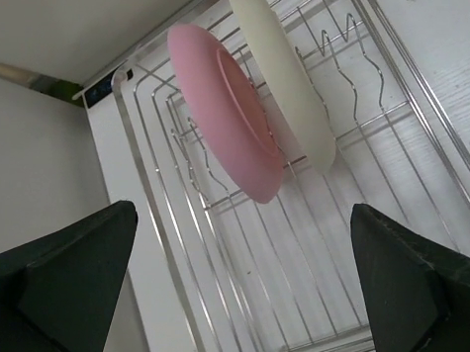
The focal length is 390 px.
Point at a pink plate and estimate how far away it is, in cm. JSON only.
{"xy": [219, 94], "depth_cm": 31.7}
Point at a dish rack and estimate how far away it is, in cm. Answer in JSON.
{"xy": [265, 278], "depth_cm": 48.3}
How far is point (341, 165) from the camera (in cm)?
45.3
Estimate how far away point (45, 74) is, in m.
0.620
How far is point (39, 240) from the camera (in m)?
0.103
